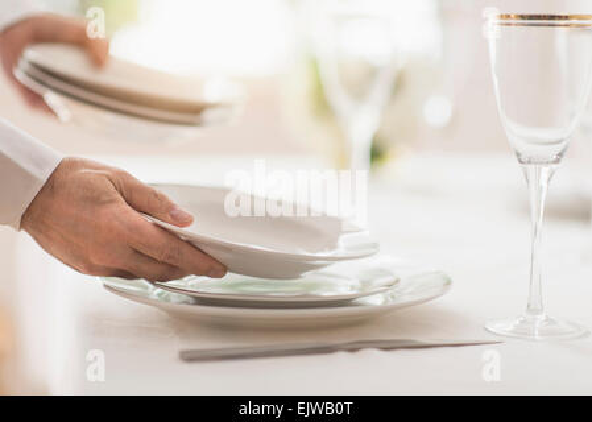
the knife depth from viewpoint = 99 cm
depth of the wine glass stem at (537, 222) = 107 cm
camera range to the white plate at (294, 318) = 101 cm
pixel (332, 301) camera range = 104 cm
